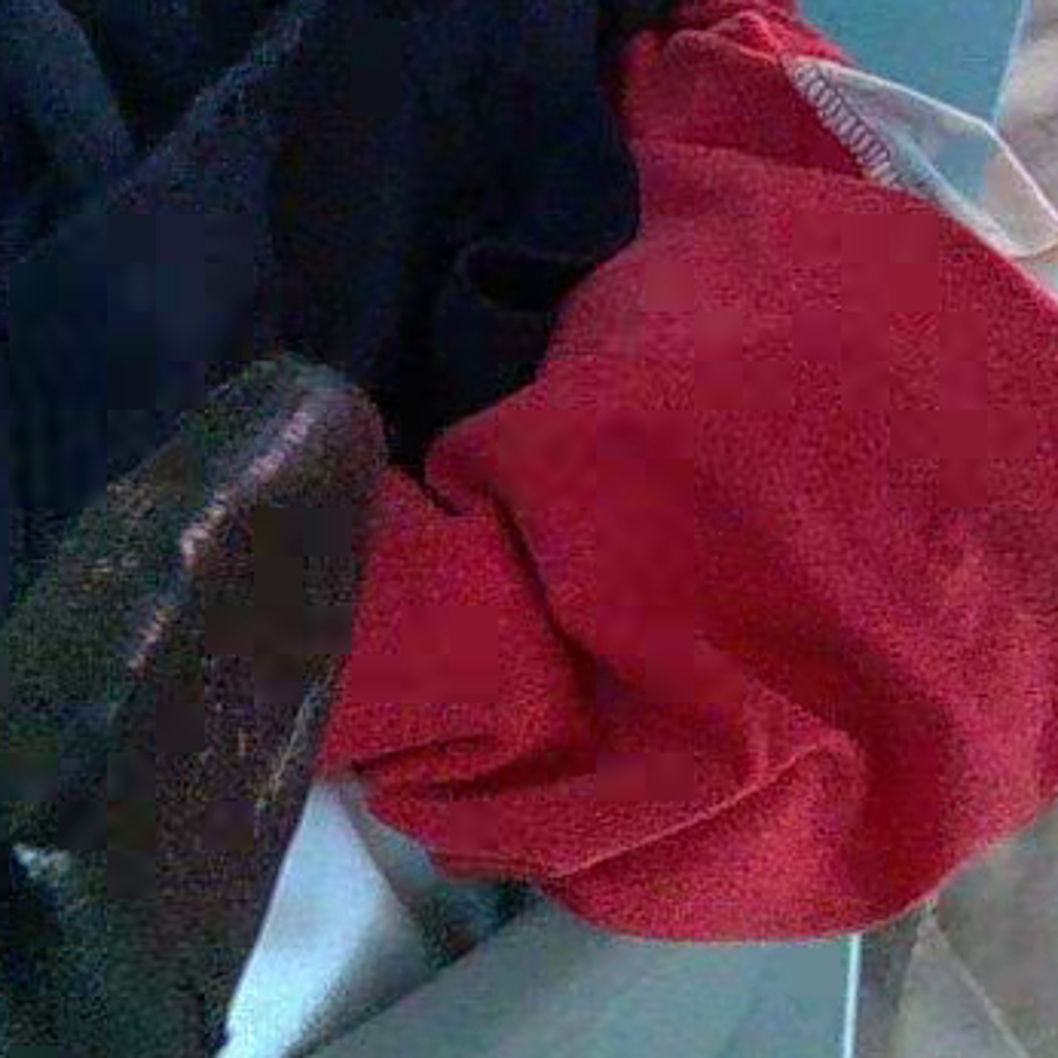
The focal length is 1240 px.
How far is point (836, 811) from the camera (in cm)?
15.8
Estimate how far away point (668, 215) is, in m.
0.222
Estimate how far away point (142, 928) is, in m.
0.063
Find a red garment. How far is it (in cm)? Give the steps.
Pixel: (787, 545)
Endpoints: (419, 843), (1004, 257)
Apparent size = √((1004 - 419)² + (843 - 257)²) = 828 px
Actual size ≈ 11.4 cm
Depth = focal length × actual size / apparent size = 1240 × 11.4 / 828 = 17.1 cm
